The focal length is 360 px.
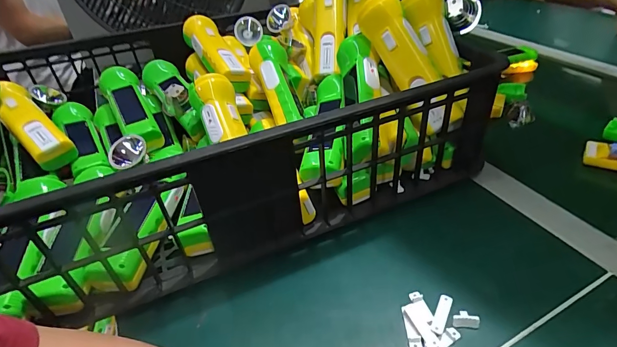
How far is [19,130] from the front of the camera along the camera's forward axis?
1.443ft

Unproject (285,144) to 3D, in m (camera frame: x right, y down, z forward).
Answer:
(-0.018, -0.024, 0.301)

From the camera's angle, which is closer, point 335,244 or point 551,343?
point 551,343

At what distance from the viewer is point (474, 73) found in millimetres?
354

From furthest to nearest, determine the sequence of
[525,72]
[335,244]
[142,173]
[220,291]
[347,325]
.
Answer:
[525,72]
[335,244]
[220,291]
[347,325]
[142,173]

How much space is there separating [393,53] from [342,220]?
201mm

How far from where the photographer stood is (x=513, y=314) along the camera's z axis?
0.294m

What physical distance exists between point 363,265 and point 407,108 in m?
0.155

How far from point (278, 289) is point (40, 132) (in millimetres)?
341

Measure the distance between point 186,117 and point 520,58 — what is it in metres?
0.611

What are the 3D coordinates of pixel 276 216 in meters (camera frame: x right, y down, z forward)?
(-0.030, 0.041, 0.347)

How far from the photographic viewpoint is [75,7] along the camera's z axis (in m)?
0.649

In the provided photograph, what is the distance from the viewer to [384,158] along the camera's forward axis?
0.367 meters

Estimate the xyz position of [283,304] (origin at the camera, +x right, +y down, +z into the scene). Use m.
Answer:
(-0.022, 0.115, 0.320)

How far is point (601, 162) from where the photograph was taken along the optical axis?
1.452 ft

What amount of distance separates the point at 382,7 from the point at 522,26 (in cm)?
90.3

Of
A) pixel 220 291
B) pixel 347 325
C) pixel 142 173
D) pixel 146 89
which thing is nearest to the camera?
pixel 142 173

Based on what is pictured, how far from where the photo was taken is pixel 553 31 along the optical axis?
42.62 inches

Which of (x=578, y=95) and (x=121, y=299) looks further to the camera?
(x=578, y=95)

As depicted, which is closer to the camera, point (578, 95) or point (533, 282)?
point (533, 282)

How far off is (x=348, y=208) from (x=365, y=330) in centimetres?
13.6

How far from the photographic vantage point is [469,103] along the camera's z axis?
37.6 centimetres

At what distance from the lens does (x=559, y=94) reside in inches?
28.36
